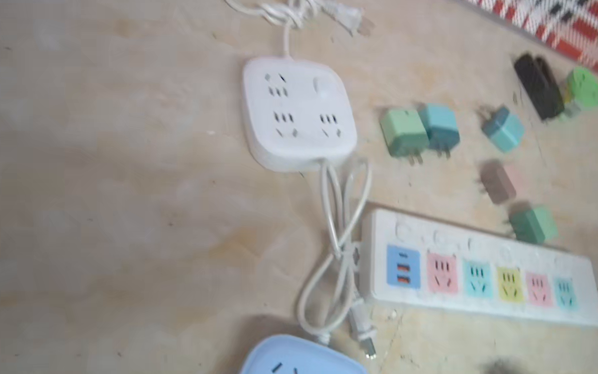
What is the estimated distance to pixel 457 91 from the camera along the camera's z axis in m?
0.44

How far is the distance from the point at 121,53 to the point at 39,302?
0.631 ft

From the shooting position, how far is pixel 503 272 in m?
0.30

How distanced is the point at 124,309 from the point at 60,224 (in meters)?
0.07

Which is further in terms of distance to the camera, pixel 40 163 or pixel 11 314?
pixel 40 163

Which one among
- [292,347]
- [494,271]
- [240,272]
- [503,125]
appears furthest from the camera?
[503,125]

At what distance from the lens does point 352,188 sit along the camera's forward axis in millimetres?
337

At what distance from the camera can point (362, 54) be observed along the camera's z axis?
41.6 cm

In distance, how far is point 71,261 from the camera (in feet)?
0.85

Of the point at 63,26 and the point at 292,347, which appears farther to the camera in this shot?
the point at 63,26

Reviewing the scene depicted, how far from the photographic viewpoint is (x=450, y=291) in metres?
0.28

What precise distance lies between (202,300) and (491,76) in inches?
19.03

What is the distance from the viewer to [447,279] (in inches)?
11.28

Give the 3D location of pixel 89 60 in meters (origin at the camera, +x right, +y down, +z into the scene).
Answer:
(-0.160, -0.092, 0.325)

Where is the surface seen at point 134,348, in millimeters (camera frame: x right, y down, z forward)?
(-105, 101, 245)

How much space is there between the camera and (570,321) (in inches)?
11.83

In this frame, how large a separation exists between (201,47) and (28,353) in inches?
10.11

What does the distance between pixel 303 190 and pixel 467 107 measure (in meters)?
0.27

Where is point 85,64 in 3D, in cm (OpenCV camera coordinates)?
(-16.2, -8.8, 32.2)

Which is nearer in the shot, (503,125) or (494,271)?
(494,271)

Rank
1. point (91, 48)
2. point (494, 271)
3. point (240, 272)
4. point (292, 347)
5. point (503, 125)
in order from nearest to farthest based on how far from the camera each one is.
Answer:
point (292, 347) < point (240, 272) < point (494, 271) < point (91, 48) < point (503, 125)

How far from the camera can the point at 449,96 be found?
16.99 inches

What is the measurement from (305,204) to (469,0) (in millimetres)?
521
